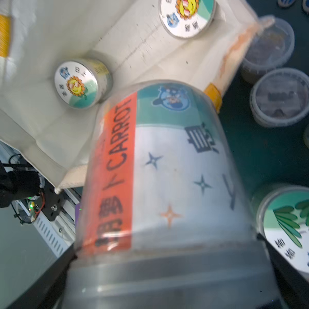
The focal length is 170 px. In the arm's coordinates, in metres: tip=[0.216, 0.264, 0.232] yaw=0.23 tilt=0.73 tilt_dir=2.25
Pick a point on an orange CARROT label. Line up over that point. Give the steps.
Orange CARROT label: pixel (115, 170)
Spot straight below the gripper: (209, 203)
Gap right in the image ≈ -0.010 m
Gap up in the image ≈ 0.037 m
Image right, in the arm's axes = (cos(yaw), sin(yaw)) = (cos(0.23), sin(0.23)) = (0.974, 0.228)
Image up, in the arm's axes = (-sin(yaw), cos(yaw)) = (-0.228, 0.974)
Move = gap right × image right + gap up × image up = -0.010 × (0.974, 0.228) + 0.037 × (-0.228, 0.974) = (-0.018, 0.034) m
New position = tip + move = (0.216, 0.264) + (-0.018, 0.034) = (0.198, 0.298) m
Length of the move = √((-0.018)² + 0.034²) = 0.038 m
Lined up to begin with (within 0.02 m)? 0.038 ≥ 0.02, so no
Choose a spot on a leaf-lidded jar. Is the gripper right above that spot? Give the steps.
Leaf-lidded jar: pixel (307, 232)
Spot straight below the gripper: (209, 203)
Gap right in the image ≈ 0.105 m
Gap up in the image ≈ -0.013 m
Image right, in the arm's axes = (cos(yaw), sin(yaw)) = (cos(0.23), sin(0.23)) = (0.974, 0.228)
Image up, in the arm's axes = (-sin(yaw), cos(yaw)) = (-0.228, 0.974)
Move = gap right × image right + gap up × image up = 0.105 × (0.974, 0.228) + (-0.013) × (-0.228, 0.974) = (0.105, 0.011) m
New position = tip + move = (0.216, 0.264) + (0.105, 0.011) = (0.321, 0.275) m
Length of the move = √(0.105² + 0.011²) = 0.106 m
Lined up (within 0.02 m)? 0.106 ≥ 0.02, so no
